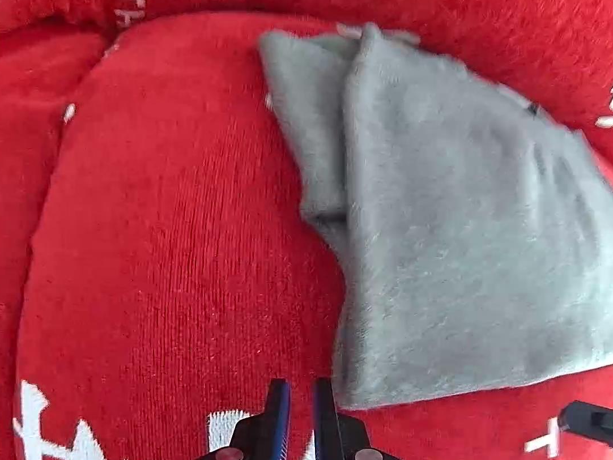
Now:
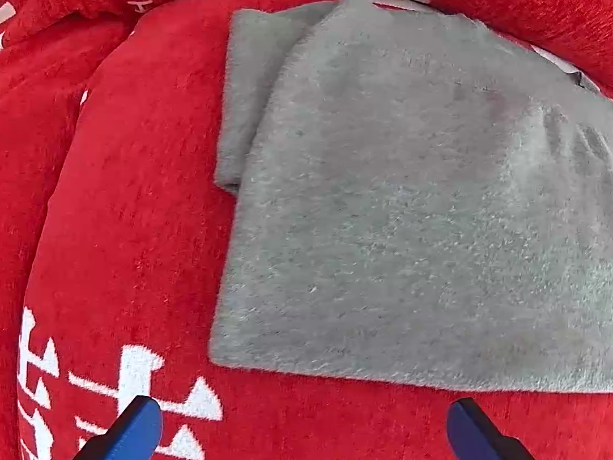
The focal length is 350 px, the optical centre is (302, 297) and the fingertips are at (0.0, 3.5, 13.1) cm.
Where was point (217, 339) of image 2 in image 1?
[360, 383]
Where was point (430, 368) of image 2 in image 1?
[508, 372]
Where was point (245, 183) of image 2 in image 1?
[356, 215]
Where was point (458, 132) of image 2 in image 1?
[486, 165]
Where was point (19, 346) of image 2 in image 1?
[20, 434]
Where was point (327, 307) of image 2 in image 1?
[436, 333]
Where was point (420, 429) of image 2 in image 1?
[500, 427]
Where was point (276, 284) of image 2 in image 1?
[397, 317]
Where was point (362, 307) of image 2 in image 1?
[459, 328]
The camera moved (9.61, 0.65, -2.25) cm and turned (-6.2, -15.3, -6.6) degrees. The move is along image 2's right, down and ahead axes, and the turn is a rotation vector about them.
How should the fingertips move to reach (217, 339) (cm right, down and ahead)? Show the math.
Match in image 1: (360, 383)
Lens distortion: small
Corrected for the turn = (360, 383) rotated by (6.2, 15.3, 6.6) degrees = (451, 361)
Shift in x = 451 - 217 = 234 px
Pixels from centre = 451 - 302 = 149 px
Depth = (focal length * move right - pixels from centre * move ahead) / shift = (350 * 9.61 - 149 * (-2.25)) / 234 = (3363.5 - (-335.25)) / 234 = 3698.75 / 234 = 15.8 cm
Right of the camera = (x - centre x) * depth / focal length = (217 - 302) * 15.8 / 350 = -3.8 cm
Down from the camera = (y - centre y) * depth / focal length = (339 - 297) * 15.8 / 350 = 1.9 cm
Offset = (right, down, depth) - fingertips = (-3.8, 1.9, 15.8) - (0.0, 3.5, 13.1) = (-3.8, -1.6, 2.7) cm
Would closing now pinch that exact spot? no
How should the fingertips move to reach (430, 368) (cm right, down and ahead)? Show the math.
Match in image 1: (508, 372)
Lens distortion: too large to triangulate
Estimated depth ~ 17.2 cm
Right of the camera ~ 6.7 cm
Down from the camera ~ 3.7 cm
Offset = (right, down, depth) - fingertips = (6.7, 3.7, 17.2) - (0.0, 3.5, 13.1) = (6.7, 0.2, 4.1) cm
Would closing now pinch that exact spot? no
